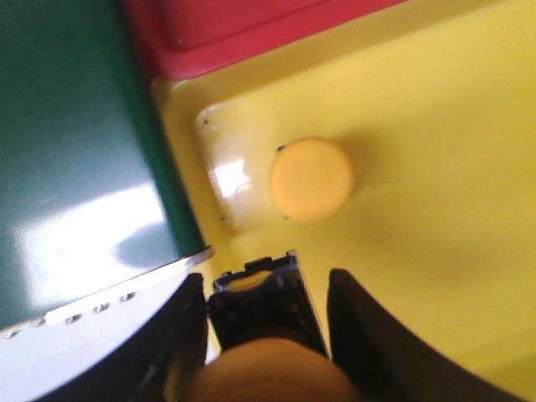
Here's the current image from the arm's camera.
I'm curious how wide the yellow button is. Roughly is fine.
about 4 cm
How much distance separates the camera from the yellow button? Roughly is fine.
about 19 cm
